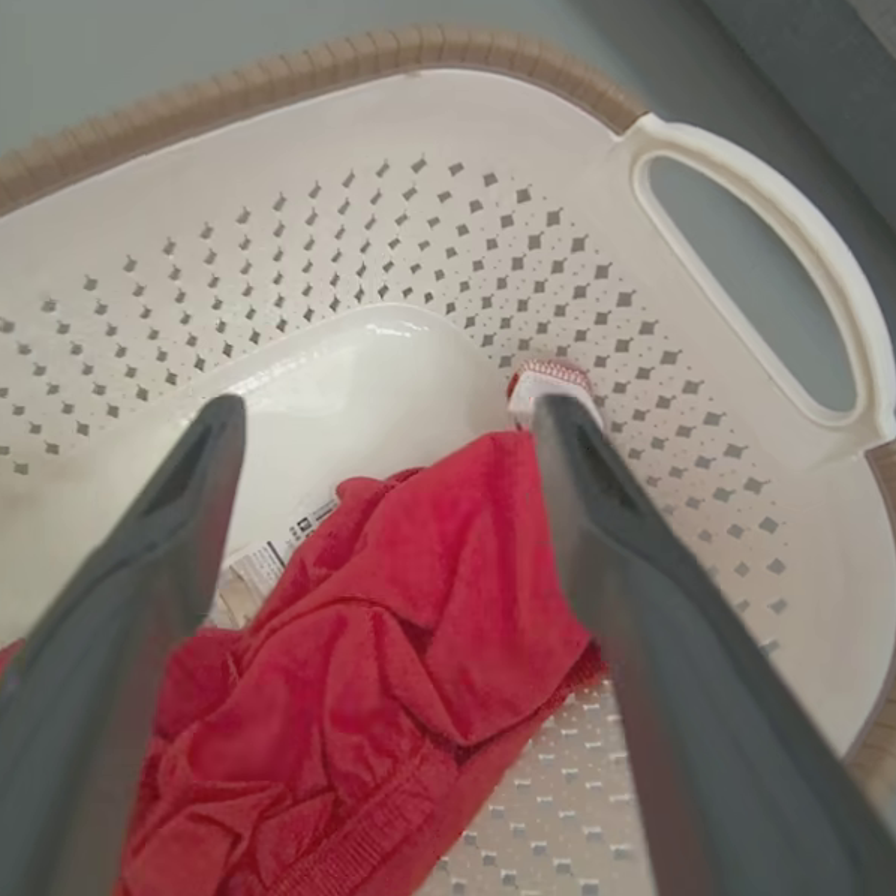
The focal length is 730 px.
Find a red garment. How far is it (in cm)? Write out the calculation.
Position in the image: (355, 710)
Endpoints: (264, 605), (474, 814)
Span in pixels = sqrt((474 - 264)^2 + (814 - 605)^2) = 296 px
Actual span ≈ 9.3 cm
Depth = focal length * actual span / span in pixels = 730 * 9.3 / 296 = 22.9 cm
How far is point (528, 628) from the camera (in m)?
0.237
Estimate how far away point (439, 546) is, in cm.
24.0
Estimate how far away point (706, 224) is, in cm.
37.5
